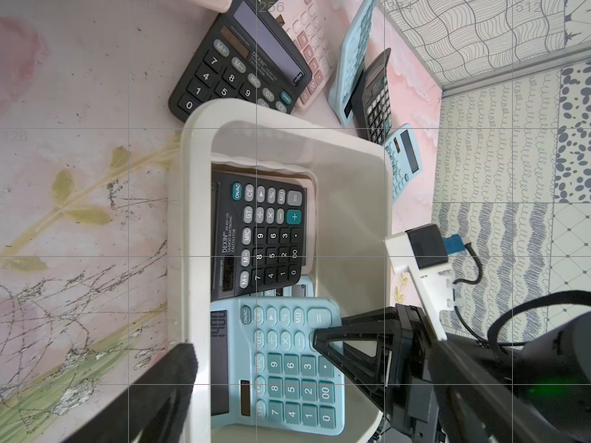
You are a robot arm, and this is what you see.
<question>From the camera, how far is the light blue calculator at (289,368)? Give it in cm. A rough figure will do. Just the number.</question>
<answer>25</answer>
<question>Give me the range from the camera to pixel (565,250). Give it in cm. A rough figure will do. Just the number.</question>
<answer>54</answer>
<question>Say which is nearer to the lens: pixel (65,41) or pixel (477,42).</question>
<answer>pixel (65,41)</answer>
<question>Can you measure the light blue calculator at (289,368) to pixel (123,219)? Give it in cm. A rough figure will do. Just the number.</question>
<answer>20</answer>
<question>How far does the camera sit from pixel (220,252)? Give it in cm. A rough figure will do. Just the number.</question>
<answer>25</answer>
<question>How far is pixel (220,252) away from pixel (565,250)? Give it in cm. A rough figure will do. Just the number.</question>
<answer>77</answer>
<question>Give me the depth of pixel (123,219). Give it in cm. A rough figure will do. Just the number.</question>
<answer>24</answer>
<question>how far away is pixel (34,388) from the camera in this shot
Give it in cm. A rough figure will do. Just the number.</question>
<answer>21</answer>
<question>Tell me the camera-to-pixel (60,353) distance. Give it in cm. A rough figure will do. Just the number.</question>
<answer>22</answer>
